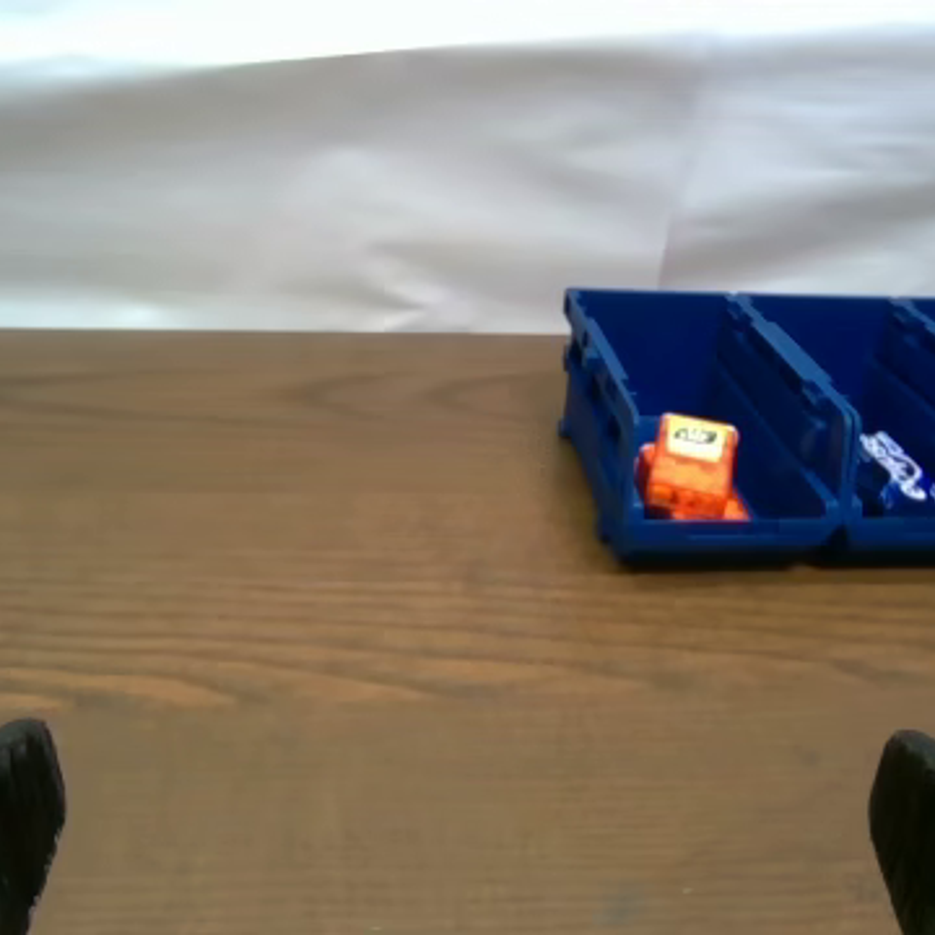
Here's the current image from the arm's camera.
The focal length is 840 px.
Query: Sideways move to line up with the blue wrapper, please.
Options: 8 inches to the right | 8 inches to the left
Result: 8 inches to the right
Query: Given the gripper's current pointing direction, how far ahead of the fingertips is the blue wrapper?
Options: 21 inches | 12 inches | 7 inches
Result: 12 inches
